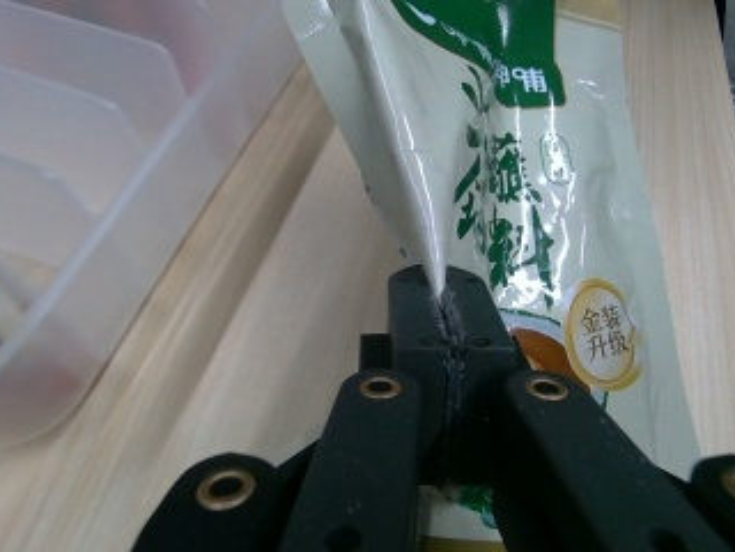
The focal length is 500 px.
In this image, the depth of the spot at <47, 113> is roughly 0.20 meters.
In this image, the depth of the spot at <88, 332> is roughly 0.14 meters.
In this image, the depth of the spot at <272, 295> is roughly 0.18 meters.
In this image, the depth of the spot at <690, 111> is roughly 0.23 meters.
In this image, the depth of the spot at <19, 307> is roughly 0.12 meters.
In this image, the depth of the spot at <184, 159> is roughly 0.16 meters.
